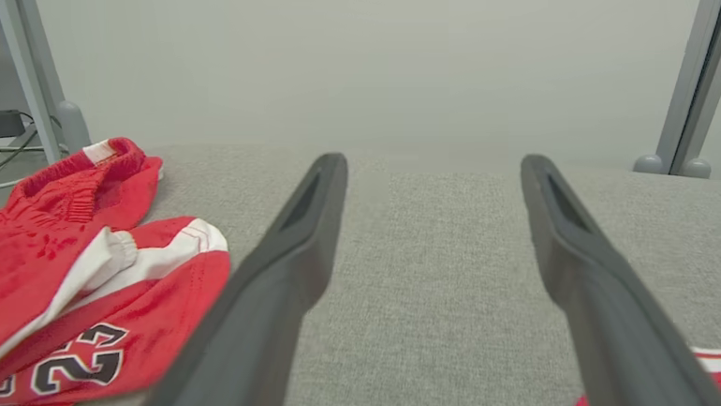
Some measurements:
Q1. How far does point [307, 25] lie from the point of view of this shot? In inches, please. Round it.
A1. 26 inches

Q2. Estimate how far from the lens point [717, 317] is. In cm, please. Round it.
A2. 22 centimetres

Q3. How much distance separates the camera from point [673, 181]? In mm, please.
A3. 361 millimetres

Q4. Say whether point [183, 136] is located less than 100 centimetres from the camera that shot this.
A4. yes

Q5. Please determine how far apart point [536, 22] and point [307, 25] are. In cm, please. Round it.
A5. 32 centimetres

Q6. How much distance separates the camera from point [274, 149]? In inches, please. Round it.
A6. 18 inches

